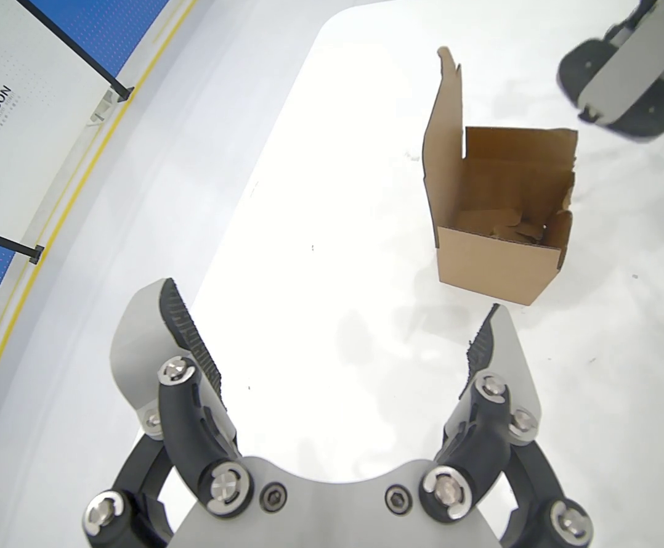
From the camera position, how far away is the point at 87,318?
1.554 meters

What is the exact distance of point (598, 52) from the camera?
5.16 inches

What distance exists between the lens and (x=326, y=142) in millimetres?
411

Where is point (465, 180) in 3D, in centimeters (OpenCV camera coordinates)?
(12.1, -8.5, 27.0)

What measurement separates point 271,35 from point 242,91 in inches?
18.23

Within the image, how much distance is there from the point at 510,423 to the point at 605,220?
0.282 m

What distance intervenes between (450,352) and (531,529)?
0.702 feet

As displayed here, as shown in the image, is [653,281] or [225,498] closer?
[225,498]

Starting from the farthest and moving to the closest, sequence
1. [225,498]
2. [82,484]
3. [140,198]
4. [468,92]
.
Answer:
1. [140,198]
2. [82,484]
3. [468,92]
4. [225,498]

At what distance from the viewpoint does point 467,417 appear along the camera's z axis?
0.253ft

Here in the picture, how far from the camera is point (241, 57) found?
6.248 feet

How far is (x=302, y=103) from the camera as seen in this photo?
0.458 m

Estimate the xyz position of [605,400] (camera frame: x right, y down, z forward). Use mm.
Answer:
(213, 97, 210)

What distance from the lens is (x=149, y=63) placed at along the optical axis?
240.3cm

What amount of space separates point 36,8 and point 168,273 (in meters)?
2.111

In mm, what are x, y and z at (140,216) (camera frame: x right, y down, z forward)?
(-1101, -331, 1688)

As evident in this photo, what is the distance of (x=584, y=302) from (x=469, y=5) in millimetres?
430

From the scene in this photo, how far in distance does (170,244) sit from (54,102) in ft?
5.358

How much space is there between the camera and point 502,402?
7.7 cm

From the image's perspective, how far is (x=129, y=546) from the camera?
2.12 inches

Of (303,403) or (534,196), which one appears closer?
(534,196)

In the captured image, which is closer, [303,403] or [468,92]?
[303,403]

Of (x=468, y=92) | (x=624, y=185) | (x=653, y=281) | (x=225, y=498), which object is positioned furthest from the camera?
(x=468, y=92)
